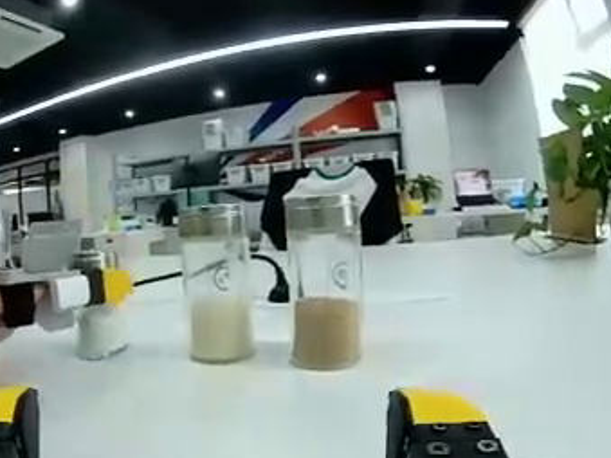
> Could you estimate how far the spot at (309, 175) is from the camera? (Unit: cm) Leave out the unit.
127.1
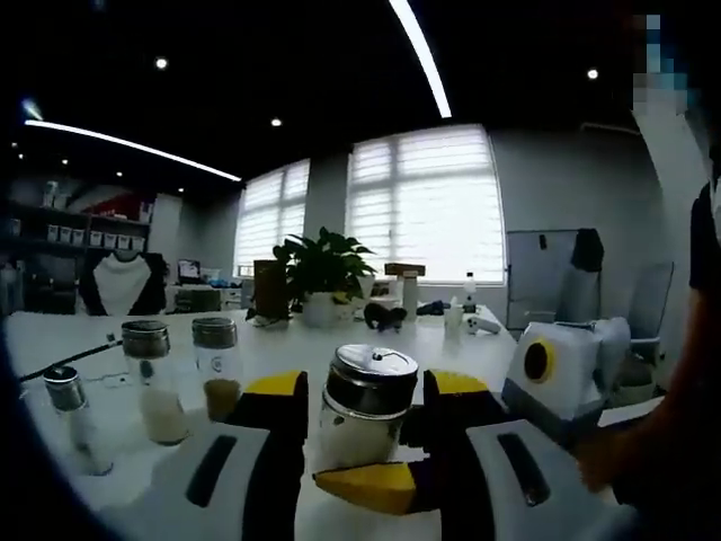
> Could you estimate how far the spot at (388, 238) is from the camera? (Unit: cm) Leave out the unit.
252.1
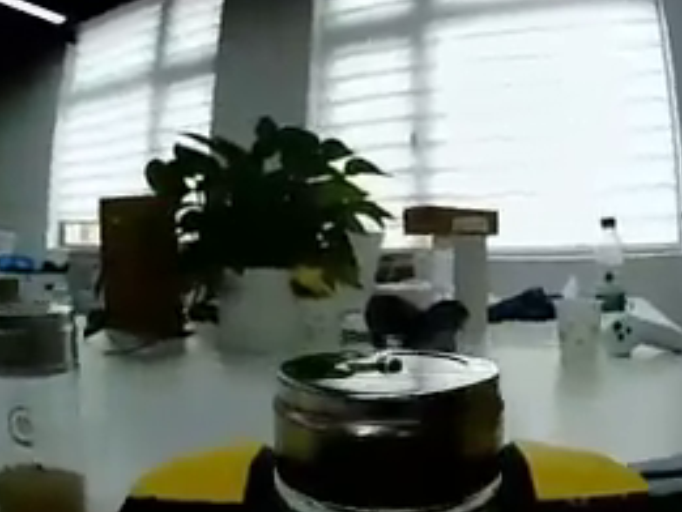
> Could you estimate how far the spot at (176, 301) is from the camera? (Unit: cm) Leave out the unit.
92.8
